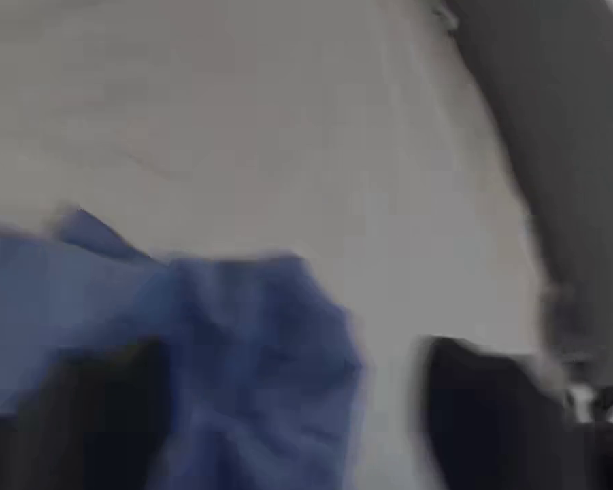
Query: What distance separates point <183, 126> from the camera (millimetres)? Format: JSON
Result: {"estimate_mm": 277}
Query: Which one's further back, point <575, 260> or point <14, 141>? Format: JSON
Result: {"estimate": "point <575, 260>"}
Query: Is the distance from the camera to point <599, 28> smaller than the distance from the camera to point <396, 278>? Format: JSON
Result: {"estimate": false}
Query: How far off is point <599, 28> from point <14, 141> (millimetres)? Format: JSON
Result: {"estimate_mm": 1267}
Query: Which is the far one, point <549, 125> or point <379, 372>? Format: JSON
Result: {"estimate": "point <549, 125>"}
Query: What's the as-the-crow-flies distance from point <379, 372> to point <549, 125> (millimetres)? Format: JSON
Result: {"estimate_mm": 884}
